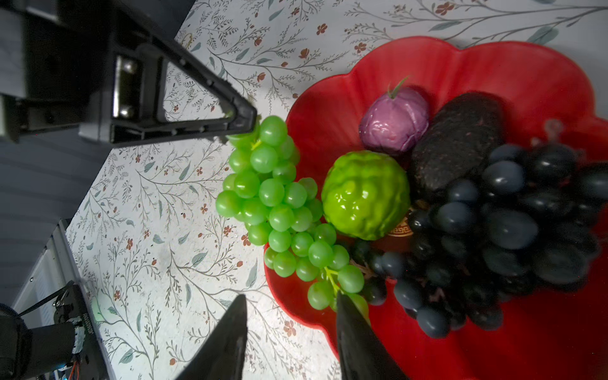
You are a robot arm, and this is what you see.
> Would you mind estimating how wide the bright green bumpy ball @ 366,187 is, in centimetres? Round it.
Around 6 cm, I'd say.
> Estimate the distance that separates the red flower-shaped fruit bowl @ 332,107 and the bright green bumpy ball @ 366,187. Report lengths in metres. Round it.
About 0.11 m.
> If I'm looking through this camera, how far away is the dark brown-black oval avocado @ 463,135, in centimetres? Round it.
Maybe 15 cm.
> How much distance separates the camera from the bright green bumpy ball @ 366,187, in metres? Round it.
0.15 m, roughly.
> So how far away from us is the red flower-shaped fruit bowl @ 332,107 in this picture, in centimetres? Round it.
Its depth is about 22 cm.
